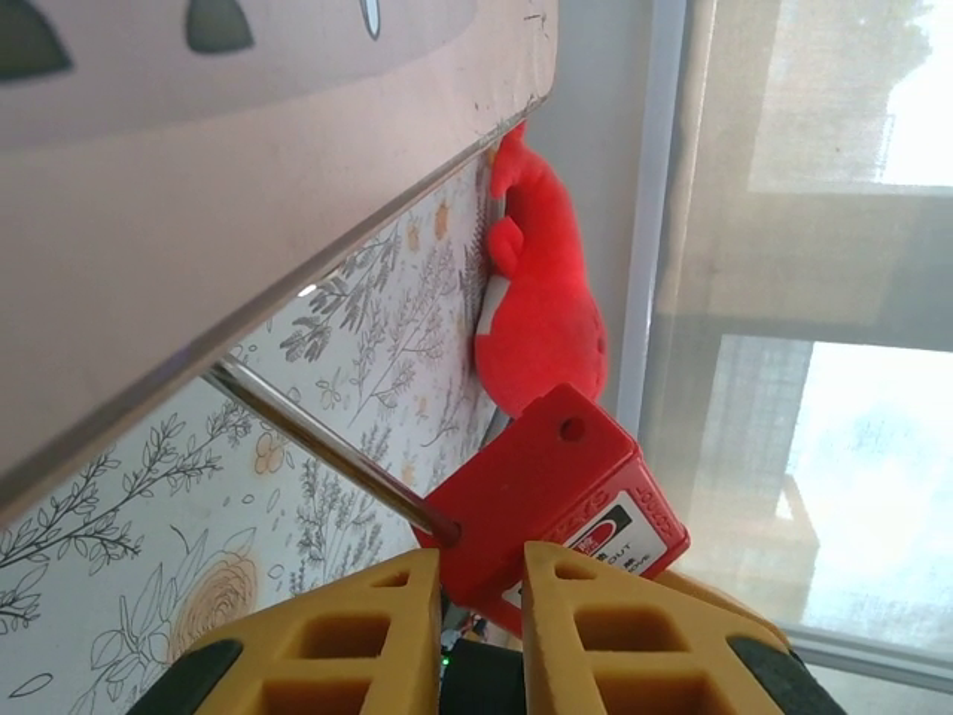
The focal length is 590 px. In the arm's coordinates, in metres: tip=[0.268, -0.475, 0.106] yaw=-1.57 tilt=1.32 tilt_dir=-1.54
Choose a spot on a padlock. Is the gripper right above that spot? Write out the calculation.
Padlock: at (563, 480)
Going straight down, the gripper lands at: (481, 576)
Error right in the image ≈ 0.008 m
Error up in the image ≈ 0.015 m
Image right, in the arm's axes = (cos(yaw), sin(yaw)) = (cos(-1.57), sin(-1.57)) = (0.001, -1.000)
Image up, in the arm's axes = (-sin(yaw), cos(yaw)) = (1.000, 0.001)
Move = error right × image right + error up × image up = 0.008 × (0.001, -1.000) + 0.015 × (1.000, 0.001) = (0.015, -0.008) m
Goal = tip + move = (0.268, -0.475) + (0.015, -0.008) = (0.283, -0.483) m
Distance to move = √(0.015² + (-0.008)²) = 0.017 m
Lined up (within 0.02 m)? 0.017 < 0.02, so yes
